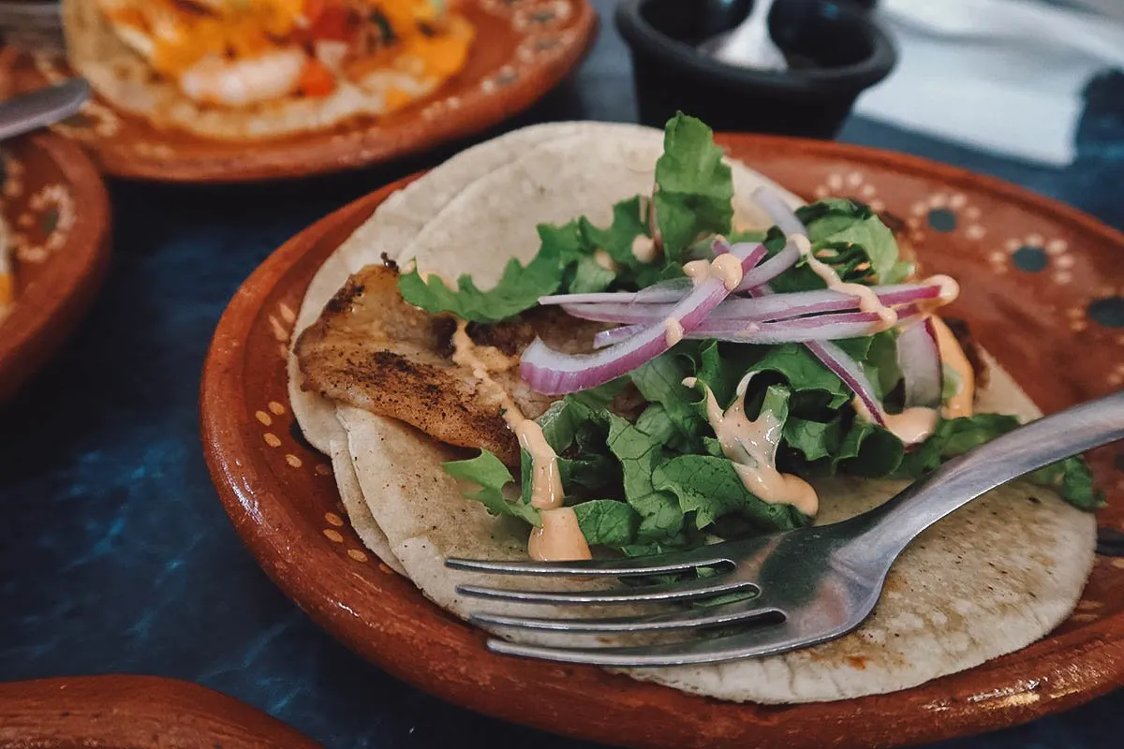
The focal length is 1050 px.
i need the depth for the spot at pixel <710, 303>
6.8 inches
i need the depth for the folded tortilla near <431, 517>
6.4 inches
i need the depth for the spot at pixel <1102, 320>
8.1 inches
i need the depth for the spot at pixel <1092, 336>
8.1 inches
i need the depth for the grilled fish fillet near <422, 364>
7.1 inches
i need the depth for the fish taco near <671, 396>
6.9 inches
